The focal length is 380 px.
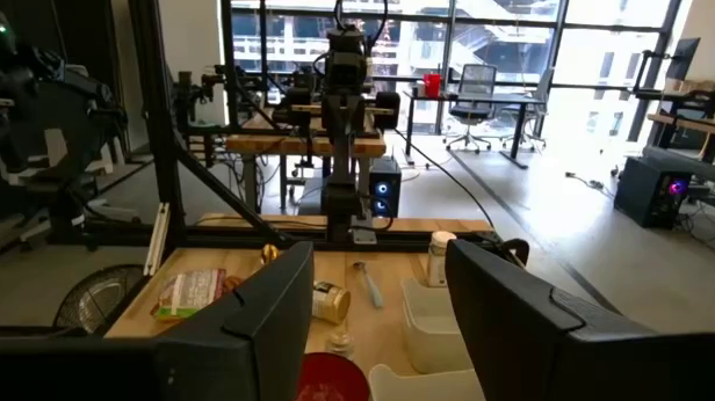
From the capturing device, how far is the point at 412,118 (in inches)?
177.37

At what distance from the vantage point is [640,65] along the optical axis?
3949 mm

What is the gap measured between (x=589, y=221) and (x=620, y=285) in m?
0.96

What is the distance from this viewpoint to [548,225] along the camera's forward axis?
3012mm

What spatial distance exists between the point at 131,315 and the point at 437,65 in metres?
4.39

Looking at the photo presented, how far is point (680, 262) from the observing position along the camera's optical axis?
2.55 metres

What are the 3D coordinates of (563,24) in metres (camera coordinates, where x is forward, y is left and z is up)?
(4.179, -2.291, 1.956)

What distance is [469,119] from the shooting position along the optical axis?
15.323 ft

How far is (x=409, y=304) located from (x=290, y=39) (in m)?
4.18

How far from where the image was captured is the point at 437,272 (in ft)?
2.31

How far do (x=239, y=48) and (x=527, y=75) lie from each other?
10.672ft

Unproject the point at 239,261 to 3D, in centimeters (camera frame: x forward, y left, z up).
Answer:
(78.8, 24.6, -12.7)

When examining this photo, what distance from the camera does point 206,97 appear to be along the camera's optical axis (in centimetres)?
208.9

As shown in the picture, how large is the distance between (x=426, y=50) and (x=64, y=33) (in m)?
3.44

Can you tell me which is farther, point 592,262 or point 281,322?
point 592,262

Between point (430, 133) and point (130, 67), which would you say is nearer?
point (130, 67)

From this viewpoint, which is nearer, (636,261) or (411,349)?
(411,349)

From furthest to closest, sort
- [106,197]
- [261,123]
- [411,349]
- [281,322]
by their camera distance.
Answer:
[106,197]
[261,123]
[411,349]
[281,322]

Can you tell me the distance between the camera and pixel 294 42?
4.21 meters

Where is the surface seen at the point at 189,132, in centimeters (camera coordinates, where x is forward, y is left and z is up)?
(186.3, 83.5, 33.8)

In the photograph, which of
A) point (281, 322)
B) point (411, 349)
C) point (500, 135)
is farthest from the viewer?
point (500, 135)

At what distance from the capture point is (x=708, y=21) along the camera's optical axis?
3.31 metres

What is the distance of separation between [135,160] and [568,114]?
482.4 centimetres
